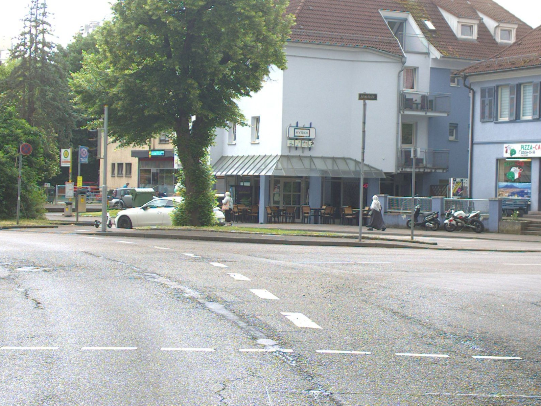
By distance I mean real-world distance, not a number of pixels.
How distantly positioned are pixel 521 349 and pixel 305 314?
3.18 metres

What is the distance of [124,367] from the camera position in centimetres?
940

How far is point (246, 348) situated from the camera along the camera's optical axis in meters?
10.6

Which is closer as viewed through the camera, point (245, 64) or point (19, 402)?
point (19, 402)

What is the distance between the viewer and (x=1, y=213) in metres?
43.6

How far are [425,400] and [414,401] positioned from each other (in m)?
0.14

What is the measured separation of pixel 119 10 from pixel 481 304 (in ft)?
71.8

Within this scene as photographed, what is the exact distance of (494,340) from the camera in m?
11.9

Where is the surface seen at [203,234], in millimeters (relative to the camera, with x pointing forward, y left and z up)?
(33935, 1965, -922)

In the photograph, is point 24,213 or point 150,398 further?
point 24,213

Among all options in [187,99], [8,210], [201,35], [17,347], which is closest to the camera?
[17,347]

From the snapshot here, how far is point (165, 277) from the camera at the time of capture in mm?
18340

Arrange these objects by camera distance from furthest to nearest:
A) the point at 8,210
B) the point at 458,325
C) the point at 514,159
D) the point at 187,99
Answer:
the point at 514,159 > the point at 8,210 > the point at 187,99 > the point at 458,325

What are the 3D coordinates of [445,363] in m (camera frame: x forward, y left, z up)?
(10.23, -1.55, -1.40)

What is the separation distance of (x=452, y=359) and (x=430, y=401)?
7.33ft

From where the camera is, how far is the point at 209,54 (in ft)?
121

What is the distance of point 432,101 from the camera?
60.4 meters

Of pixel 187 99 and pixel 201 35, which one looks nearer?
pixel 201 35

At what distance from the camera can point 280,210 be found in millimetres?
57682

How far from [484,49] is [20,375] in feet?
180

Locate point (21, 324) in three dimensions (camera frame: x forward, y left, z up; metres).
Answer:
(12.10, 2.60, -1.27)

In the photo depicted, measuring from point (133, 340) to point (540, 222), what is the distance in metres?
39.0

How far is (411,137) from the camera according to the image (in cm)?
5911
